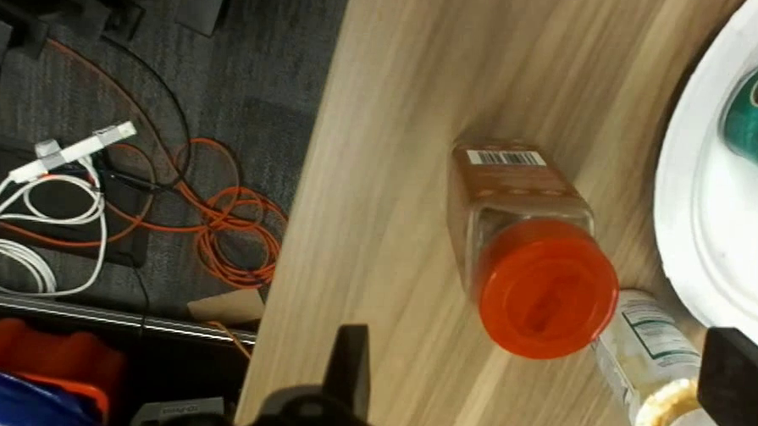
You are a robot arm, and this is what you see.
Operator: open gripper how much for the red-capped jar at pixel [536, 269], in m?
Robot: 0.049 metres
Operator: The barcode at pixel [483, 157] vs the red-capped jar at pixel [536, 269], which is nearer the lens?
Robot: the red-capped jar
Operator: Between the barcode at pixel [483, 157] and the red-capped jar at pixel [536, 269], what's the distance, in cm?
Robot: 7.7 centimetres
